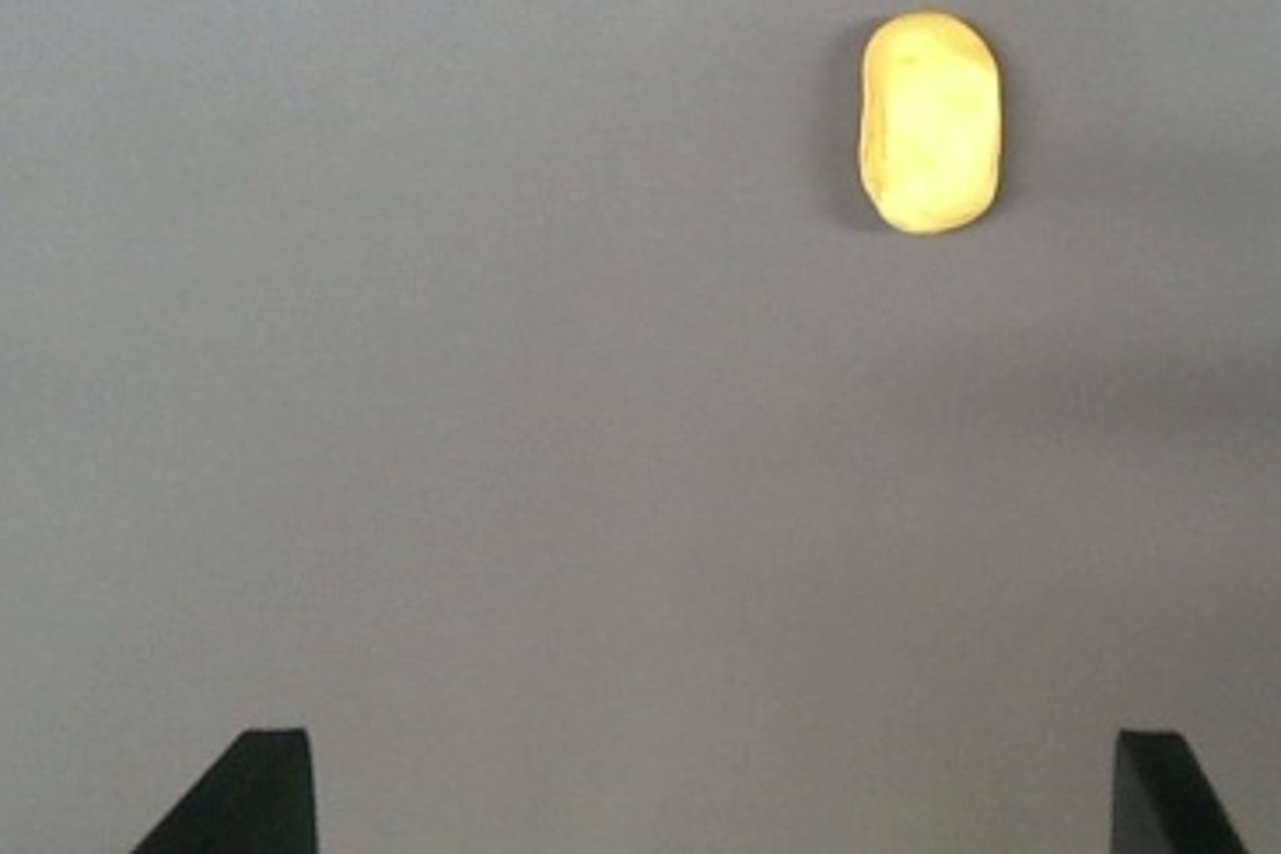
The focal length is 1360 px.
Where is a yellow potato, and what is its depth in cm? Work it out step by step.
Location: (925, 68)
Edge pixels: (931, 12), (931, 232)
Size in pixels = 232 − 12 = 220 px
Physical size ≈ 9.0 cm
Depth = focal length × physical size ÷ size in pixels = 1360 × 9.0 ÷ 220 = 55.6 cm
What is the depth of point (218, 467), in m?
0.640
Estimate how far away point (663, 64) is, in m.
0.595
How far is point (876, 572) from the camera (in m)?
0.643
